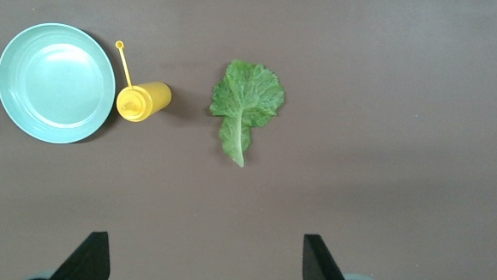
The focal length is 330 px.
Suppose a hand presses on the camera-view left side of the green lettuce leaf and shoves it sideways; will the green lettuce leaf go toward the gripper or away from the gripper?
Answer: Away from the gripper
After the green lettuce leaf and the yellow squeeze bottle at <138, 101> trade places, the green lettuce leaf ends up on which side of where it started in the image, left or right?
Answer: Left
